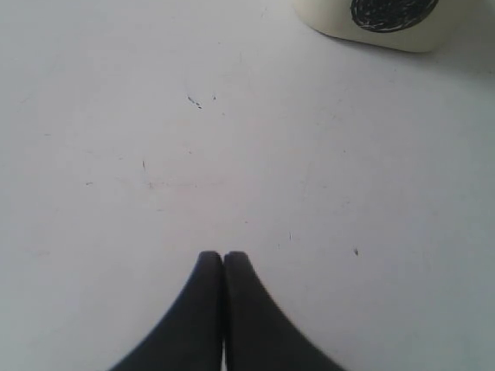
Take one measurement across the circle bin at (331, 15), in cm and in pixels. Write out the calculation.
Real size ≈ 16.4 cm
Edges: (299, 16), (466, 16)
Size in the image = 466 - 299 = 167 px
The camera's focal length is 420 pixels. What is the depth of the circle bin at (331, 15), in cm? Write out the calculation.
Distance from the camera = focal length · real size / size in the image = 420 · 16.4 / 167 = 41.2 cm
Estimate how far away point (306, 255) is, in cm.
27.2
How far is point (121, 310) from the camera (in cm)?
21.9
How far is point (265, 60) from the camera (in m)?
0.396
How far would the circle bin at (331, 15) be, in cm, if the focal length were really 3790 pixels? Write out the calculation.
Distance from the camera = focal length · real size / size in the image = 3790 · 16.4 / 167 = 372.2 cm
